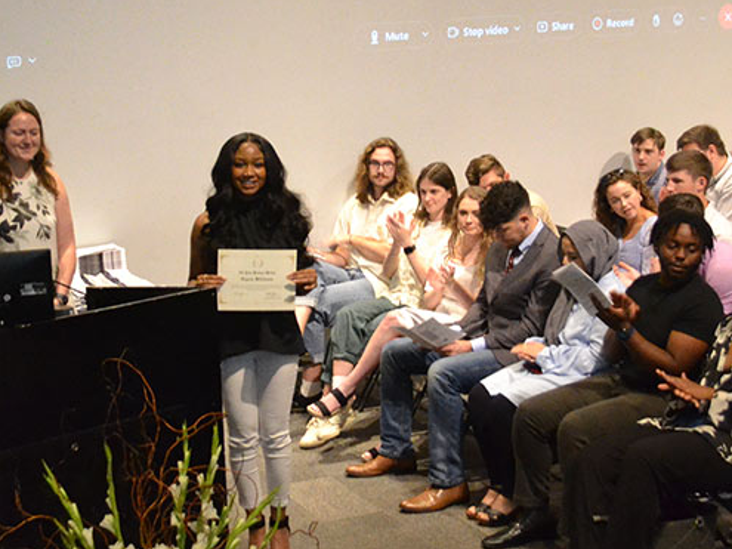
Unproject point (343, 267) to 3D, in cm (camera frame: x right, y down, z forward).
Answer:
(-11, -4, 625)

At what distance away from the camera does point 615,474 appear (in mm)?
3852

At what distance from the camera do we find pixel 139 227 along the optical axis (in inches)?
243

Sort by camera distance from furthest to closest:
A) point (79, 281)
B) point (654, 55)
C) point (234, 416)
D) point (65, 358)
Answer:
point (654, 55), point (79, 281), point (234, 416), point (65, 358)

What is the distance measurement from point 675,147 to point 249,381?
14.3ft

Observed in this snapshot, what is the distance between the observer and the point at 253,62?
634 cm

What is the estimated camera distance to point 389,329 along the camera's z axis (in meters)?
5.41

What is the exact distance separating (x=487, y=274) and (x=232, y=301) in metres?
1.35

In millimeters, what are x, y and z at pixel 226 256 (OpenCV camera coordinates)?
(-448, -57, 3960)

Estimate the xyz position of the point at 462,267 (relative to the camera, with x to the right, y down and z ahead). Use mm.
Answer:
(414, -33, 5352)

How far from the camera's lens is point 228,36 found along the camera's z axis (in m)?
6.26

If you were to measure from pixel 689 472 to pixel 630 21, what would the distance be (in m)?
4.23

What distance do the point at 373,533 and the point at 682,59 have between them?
4.24 metres

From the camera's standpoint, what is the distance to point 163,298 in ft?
11.1

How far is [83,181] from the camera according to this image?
601 centimetres

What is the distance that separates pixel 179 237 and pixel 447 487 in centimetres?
221

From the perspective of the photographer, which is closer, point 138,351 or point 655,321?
point 138,351

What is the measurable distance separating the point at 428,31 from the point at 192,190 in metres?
1.61

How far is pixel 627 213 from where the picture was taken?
5219 millimetres

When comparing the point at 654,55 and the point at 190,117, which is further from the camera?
the point at 654,55

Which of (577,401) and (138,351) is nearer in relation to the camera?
(138,351)

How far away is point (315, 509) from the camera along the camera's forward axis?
478 cm

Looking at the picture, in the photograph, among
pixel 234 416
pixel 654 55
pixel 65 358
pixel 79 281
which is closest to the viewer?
pixel 65 358
